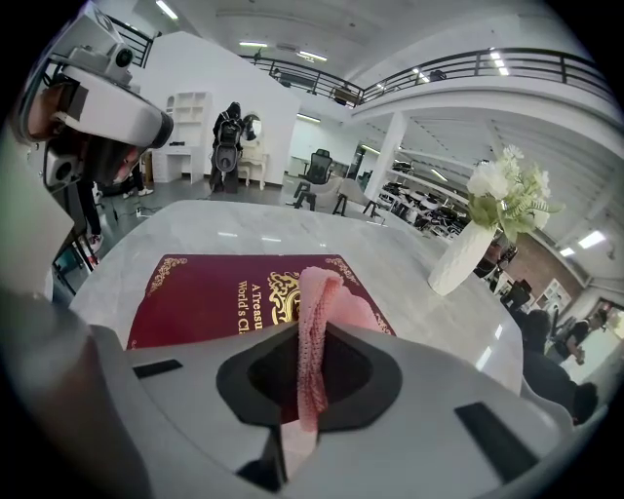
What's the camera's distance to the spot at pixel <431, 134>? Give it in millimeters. about 2579 mm
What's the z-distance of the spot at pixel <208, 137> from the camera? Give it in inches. about 91.7 in
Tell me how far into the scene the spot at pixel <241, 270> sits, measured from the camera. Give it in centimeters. about 14.2 cm
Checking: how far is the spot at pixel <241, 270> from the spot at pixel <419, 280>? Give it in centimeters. about 36.8 cm
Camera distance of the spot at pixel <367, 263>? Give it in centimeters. about 29.9 cm
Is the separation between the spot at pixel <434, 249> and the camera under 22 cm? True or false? false
